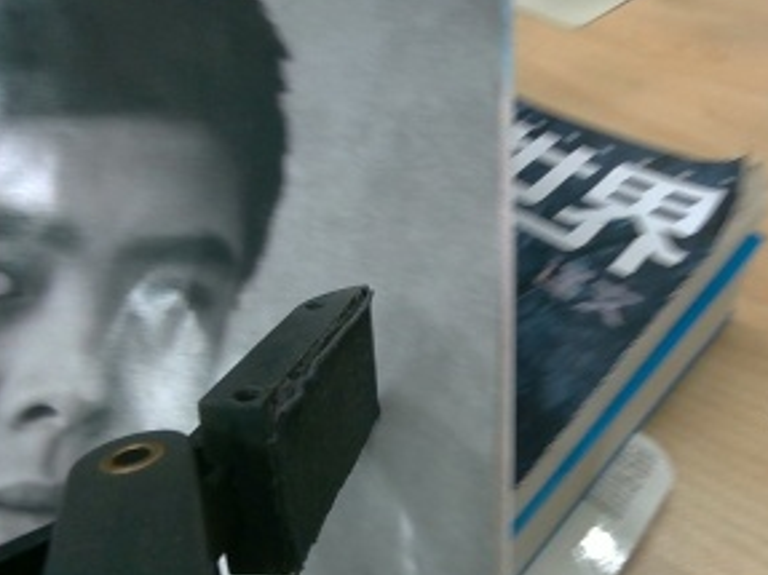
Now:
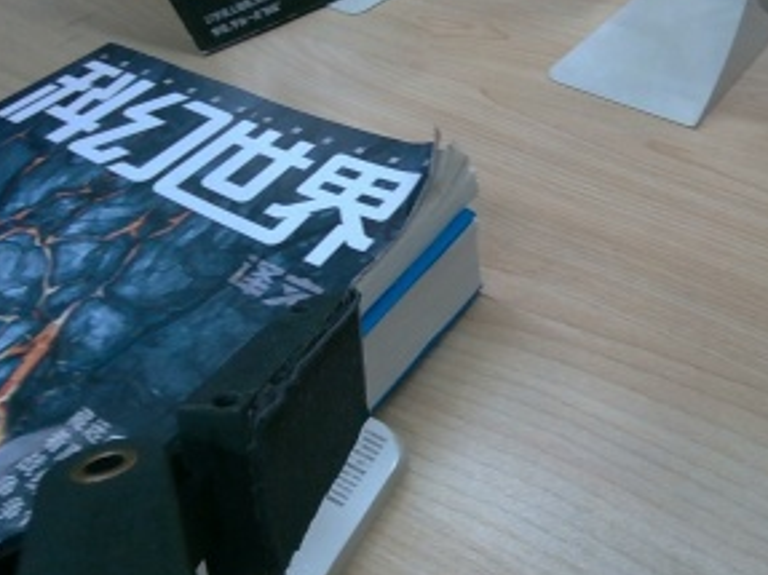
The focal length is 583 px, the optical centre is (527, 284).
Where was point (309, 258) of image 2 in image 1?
[614, 266]
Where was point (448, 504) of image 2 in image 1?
[717, 534]
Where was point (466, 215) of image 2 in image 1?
[755, 237]
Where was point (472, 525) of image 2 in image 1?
[746, 561]
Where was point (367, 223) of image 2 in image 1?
[674, 236]
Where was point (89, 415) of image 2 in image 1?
hidden
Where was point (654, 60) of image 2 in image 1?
out of view
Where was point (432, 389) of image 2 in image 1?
[687, 411]
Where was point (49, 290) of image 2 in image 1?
hidden
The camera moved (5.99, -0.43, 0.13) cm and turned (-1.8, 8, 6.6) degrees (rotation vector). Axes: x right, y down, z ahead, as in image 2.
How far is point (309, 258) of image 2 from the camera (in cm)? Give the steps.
Same point in image 1: (614, 266)
Lens distortion: small
With the camera's turn undone = (614, 266) rotated by (1.8, -8, -6.6) degrees = (529, 243)
Disparity in x = 529 - 309 = 220 px
Pixels from centre = 529 - 527 = 2 px
Depth = (focal length · move right - pixels from centre · move ahead) / disparity = (583 · 5.99 - 2 · 0.13) / 220 = (3492.17 - 0.26) / 220 = 3491.91 / 220 = 15.9 cm
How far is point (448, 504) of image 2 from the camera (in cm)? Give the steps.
Same point in image 1: (717, 534)
Lens distortion: small
With the camera's turn undone = (717, 534) rotated by (1.8, -8, -6.6) degrees = (654, 486)
Disparity in x = 654 - 448 = 206 px
Pixels from centre = 654 - 527 = 127 px
Depth = (focal length · move right - pixels from centre · move ahead) / disparity = (583 · 5.99 - 127 · 0.13) / 206 = (3492.17 - 16.51) / 206 = 3475.66 / 206 = 16.9 cm
